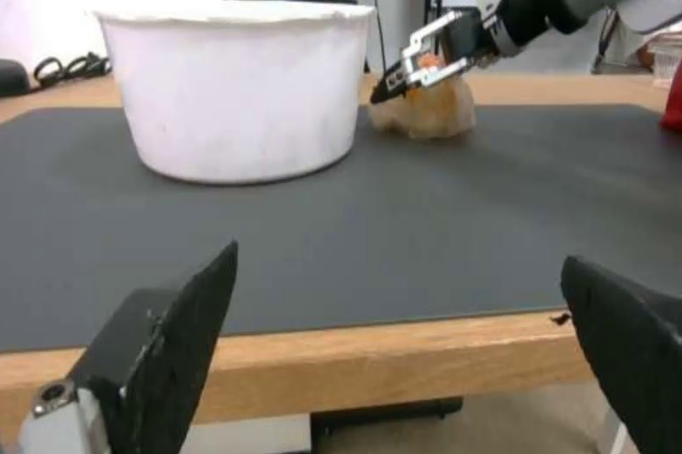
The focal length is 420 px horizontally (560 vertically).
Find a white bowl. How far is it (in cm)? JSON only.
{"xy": [239, 88], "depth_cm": 29.2}
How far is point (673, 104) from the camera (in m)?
0.489
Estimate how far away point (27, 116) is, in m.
0.470
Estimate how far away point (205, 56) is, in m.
0.278
